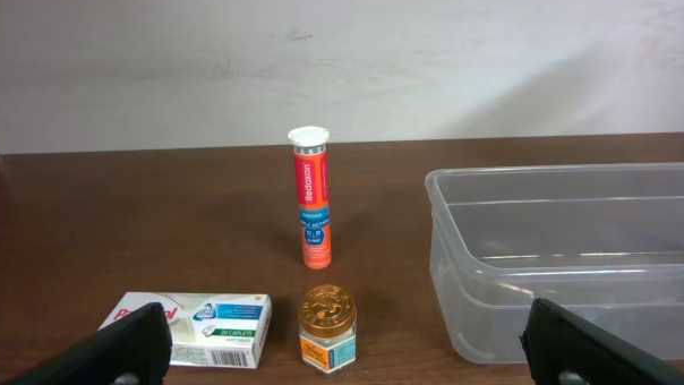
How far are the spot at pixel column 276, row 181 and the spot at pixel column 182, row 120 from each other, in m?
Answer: 0.213
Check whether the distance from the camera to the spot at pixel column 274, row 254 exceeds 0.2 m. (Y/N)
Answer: Y
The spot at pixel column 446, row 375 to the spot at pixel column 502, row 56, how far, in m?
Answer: 0.491
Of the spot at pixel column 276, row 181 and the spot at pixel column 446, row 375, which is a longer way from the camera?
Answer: spot at pixel column 276, row 181
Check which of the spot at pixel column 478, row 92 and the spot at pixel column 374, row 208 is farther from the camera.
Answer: spot at pixel column 478, row 92
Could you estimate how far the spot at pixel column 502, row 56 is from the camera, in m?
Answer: 0.563
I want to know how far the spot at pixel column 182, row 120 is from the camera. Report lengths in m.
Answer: 0.600
